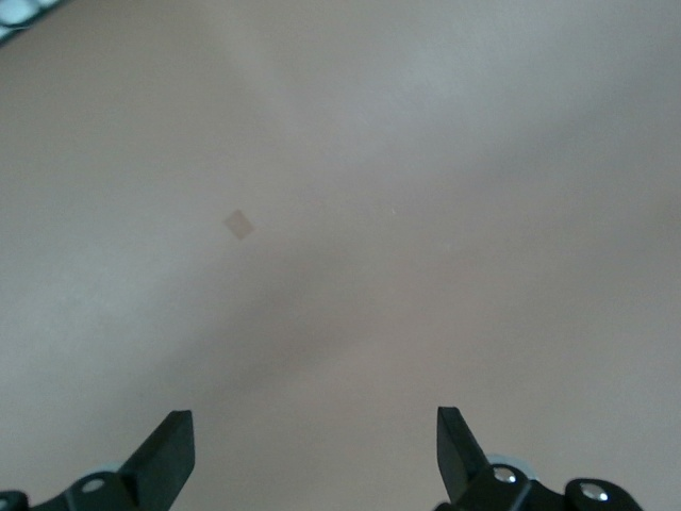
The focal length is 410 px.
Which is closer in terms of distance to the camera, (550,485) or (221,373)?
(221,373)

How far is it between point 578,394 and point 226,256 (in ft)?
1.568

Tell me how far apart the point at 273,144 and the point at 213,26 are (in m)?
0.128

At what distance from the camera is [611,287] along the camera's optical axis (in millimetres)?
498

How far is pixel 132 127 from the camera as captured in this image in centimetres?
43.1

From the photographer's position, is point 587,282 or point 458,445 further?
point 587,282

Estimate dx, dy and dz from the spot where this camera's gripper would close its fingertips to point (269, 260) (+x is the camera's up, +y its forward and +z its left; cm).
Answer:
(6.2, 31.0, 7.5)

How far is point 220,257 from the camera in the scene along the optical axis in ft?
1.543

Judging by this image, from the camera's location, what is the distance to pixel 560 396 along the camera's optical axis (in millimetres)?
531

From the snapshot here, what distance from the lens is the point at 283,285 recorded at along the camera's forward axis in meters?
0.482

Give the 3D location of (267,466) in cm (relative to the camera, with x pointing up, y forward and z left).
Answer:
(-27.3, 54.1, 10.1)

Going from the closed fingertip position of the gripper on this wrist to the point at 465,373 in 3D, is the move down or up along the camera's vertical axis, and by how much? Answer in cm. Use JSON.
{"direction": "down", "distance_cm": 8.0}

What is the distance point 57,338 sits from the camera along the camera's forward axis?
0.484 meters

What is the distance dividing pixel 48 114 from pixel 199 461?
1.456 ft

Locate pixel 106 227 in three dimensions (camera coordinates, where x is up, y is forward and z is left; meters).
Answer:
(0.036, 0.455, 0.263)

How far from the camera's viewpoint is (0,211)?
0.446 m

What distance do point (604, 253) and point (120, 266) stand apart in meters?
0.565

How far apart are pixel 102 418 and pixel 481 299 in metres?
0.491

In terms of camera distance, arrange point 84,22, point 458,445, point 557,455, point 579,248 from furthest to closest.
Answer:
point 557,455 > point 579,248 > point 84,22 > point 458,445

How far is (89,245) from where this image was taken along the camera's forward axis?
45.9 centimetres

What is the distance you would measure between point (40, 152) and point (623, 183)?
0.642 meters

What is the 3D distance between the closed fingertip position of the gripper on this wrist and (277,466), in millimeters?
439

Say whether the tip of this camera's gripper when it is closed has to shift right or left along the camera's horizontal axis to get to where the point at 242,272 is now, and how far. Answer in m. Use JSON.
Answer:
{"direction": "left", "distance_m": 0.107}

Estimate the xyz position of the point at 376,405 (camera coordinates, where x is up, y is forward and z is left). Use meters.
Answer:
(-0.185, 0.526, -0.041)

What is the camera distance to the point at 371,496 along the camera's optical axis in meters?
0.558

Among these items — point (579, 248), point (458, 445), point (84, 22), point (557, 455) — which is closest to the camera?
point (458, 445)

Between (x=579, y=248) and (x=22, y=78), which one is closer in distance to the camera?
(x=22, y=78)
